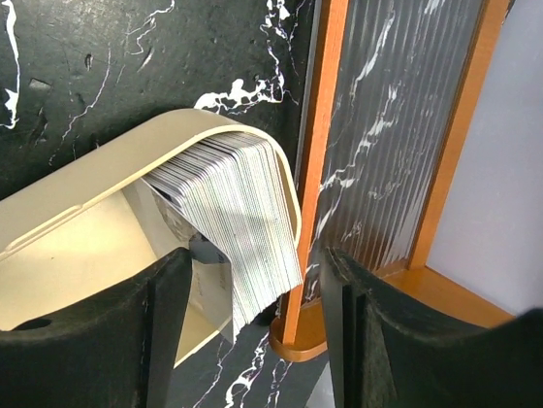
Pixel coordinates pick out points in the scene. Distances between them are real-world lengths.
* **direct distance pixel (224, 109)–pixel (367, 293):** 5.3 inches
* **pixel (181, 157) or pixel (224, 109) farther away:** pixel (224, 109)
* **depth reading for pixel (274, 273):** 7.0 inches
